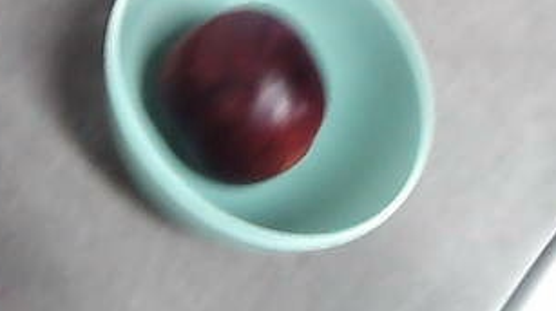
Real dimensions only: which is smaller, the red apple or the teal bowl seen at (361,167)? red apple
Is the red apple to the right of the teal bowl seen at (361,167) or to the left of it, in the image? left
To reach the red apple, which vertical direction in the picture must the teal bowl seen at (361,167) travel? up
